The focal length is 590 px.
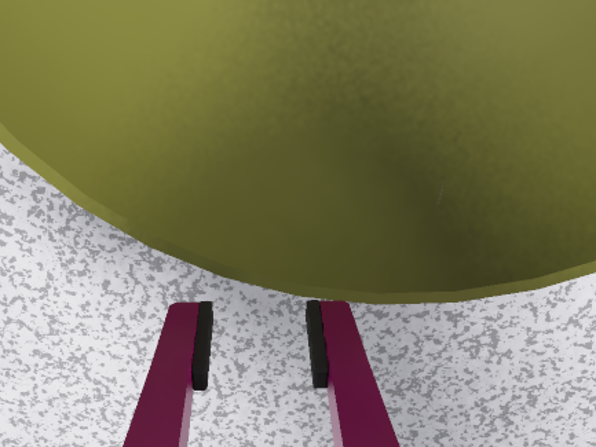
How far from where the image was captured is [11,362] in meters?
0.20

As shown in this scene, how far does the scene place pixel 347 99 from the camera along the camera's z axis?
0.14m

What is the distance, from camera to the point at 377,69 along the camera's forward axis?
0.14m

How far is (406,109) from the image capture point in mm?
137

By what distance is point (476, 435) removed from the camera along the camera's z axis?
0.706 ft

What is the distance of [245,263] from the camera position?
121 millimetres

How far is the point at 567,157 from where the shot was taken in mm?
130

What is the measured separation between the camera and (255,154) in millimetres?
131
